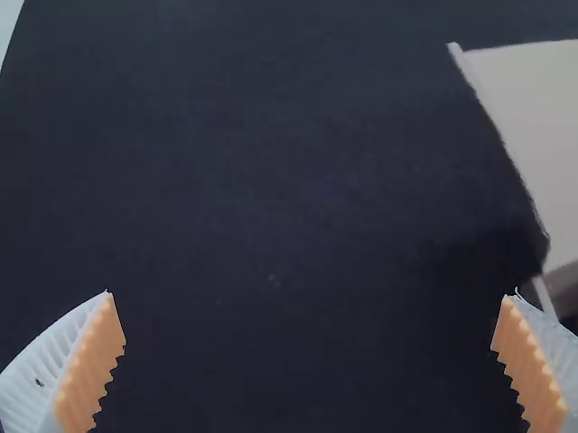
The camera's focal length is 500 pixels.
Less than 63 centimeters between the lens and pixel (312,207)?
yep
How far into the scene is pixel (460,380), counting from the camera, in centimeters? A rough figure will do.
29 centimeters, roughly.
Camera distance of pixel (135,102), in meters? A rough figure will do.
I'd say 0.42 meters.
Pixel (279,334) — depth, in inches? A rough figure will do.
Around 12 inches.
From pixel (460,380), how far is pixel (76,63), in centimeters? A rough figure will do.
It comes to 48 centimeters.
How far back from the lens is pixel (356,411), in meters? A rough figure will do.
0.29 meters, roughly.
